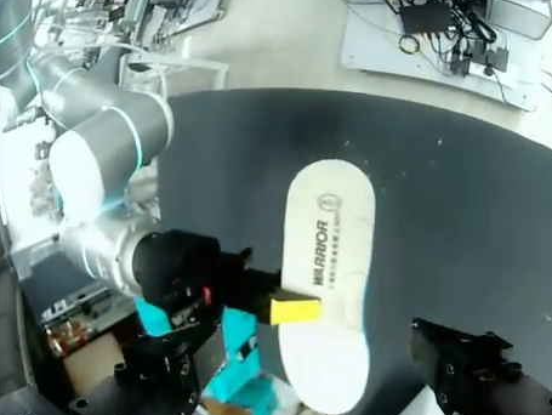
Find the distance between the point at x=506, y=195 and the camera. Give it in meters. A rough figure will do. 0.21 m
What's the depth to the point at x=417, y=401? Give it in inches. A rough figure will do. 12 in
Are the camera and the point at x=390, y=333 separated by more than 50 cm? Nope
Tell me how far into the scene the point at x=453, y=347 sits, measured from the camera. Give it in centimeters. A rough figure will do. 6 cm
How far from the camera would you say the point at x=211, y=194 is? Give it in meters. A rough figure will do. 0.55 m
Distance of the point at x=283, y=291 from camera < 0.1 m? Nope
